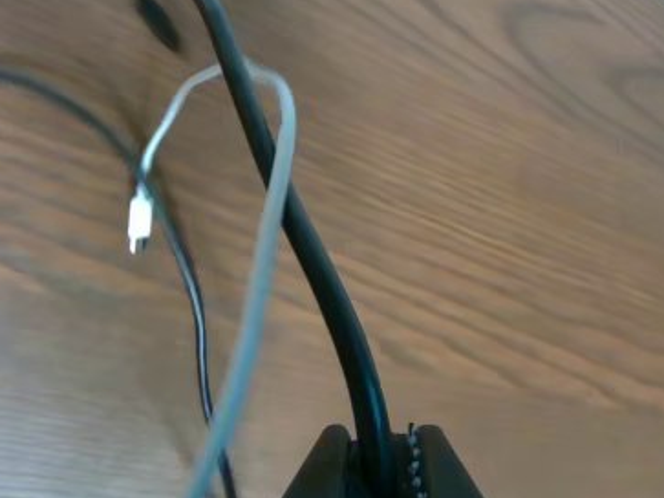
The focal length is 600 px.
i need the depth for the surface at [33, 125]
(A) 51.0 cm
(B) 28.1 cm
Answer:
B
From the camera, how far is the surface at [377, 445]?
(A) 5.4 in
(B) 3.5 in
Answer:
B
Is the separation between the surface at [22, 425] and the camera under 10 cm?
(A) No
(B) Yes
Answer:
A
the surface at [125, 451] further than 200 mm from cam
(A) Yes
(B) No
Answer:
A
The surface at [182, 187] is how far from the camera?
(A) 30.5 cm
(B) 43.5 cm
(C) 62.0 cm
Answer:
A
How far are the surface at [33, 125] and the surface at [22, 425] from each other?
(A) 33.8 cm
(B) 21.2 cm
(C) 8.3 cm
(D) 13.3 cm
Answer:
D
